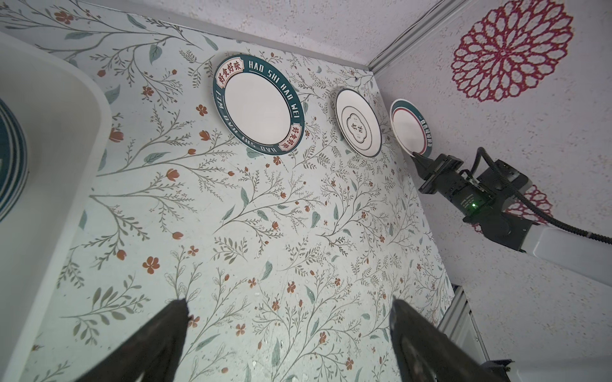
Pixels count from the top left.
Question: Does the point at column 42, row 94 appear closer to the camera than the point at column 233, row 249 in this picture? Answer yes or no.
Answer: yes

Question: Distance of the point at column 354, row 186 from the lens? Use meters. Leave out the unit.
Answer: 0.497

Question: Who is nearer to the camera, the point at column 233, row 13 or the point at column 60, row 290?
Answer: point at column 60, row 290

Question: What's the z-distance of the point at column 467, row 276 from the camera? Use meters. Leave out the unit.
Answer: 0.665

Question: Checking: how far is the point at column 387, row 180 from my camera right now? Use meters. Leave out the unit.
Answer: 0.587

Question: What's the 3D distance the point at column 60, row 290 to the point at column 467, row 276? Use meters. Leave out the unit.
Answer: 0.921

